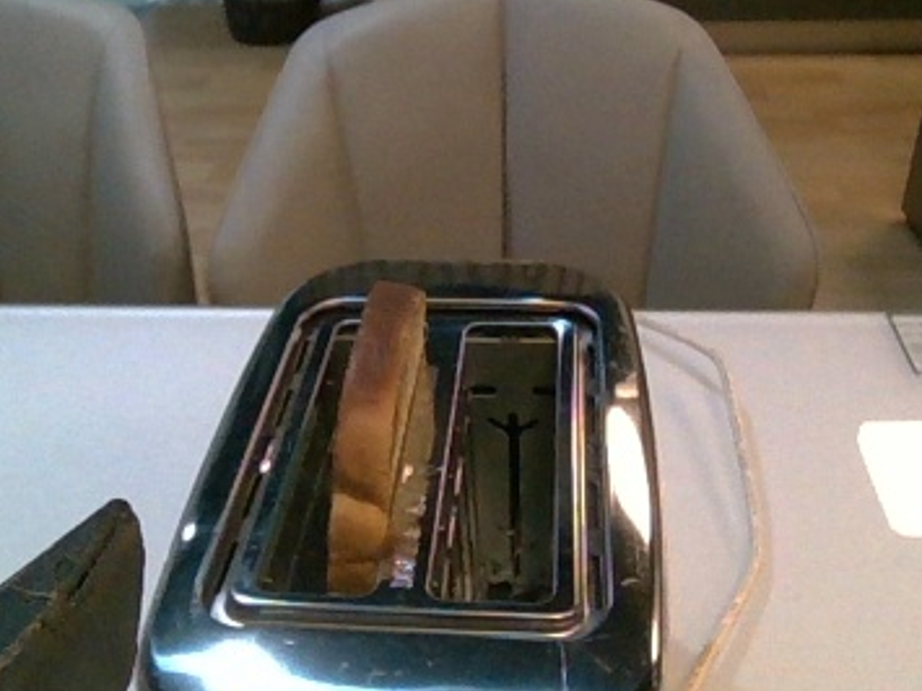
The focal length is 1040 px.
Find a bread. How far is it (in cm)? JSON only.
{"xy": [385, 364], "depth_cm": 34.5}
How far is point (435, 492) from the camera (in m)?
0.348
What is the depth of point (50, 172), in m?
0.943
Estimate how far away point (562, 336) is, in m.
0.417
